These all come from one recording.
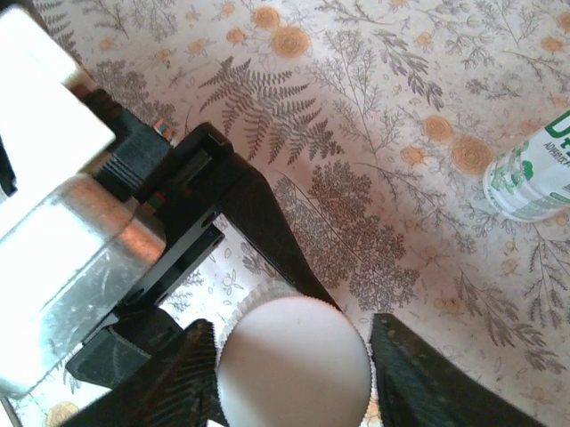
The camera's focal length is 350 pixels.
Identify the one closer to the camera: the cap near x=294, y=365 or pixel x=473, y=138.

The cap near x=294, y=365

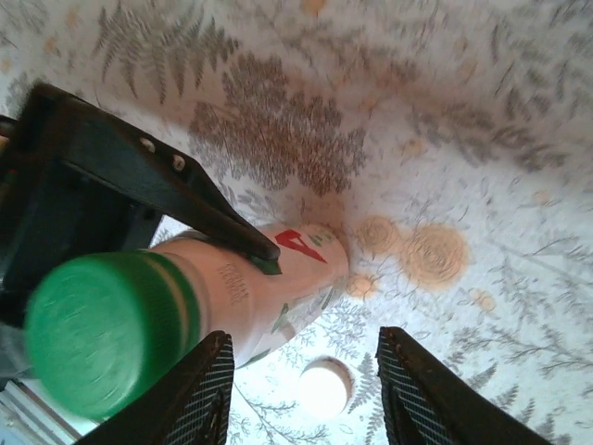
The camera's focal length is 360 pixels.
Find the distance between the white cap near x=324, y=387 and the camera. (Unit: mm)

273 millimeters

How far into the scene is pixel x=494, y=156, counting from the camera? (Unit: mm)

242 millimeters

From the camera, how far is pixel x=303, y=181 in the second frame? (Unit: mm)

280 millimeters

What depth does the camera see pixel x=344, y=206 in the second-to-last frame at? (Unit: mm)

311 millimeters

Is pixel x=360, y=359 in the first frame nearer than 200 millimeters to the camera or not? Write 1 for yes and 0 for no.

1

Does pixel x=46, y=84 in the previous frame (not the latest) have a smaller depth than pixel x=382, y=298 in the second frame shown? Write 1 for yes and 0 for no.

1

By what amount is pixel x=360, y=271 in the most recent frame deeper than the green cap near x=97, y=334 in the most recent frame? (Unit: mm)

184 millimeters

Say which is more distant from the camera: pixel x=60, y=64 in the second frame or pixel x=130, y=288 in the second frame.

Pixel x=60, y=64 in the second frame

